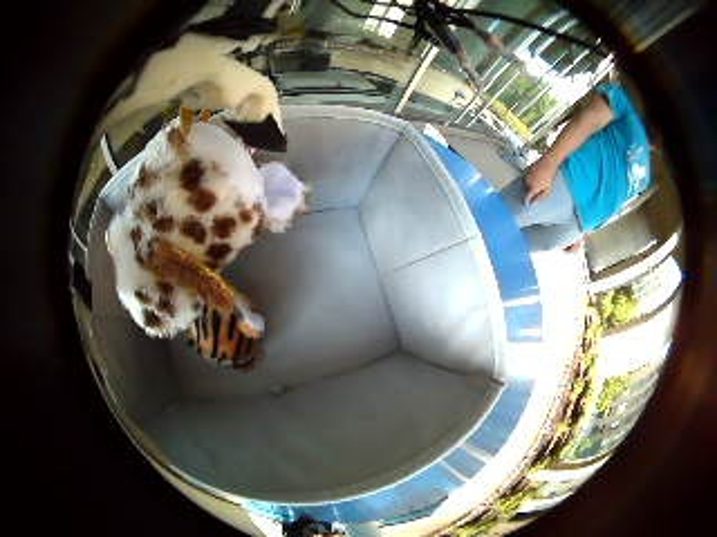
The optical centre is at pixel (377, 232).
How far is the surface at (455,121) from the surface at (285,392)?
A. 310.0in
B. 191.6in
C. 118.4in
C

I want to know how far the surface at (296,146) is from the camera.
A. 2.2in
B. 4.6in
B

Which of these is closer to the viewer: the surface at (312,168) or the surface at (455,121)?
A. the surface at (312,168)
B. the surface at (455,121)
A

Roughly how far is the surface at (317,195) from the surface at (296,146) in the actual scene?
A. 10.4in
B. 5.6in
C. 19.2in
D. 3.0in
D

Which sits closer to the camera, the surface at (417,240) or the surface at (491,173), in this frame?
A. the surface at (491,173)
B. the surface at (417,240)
B

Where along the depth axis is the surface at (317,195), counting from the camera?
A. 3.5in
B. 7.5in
B

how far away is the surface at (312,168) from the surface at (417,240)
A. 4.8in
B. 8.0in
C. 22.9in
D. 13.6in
A

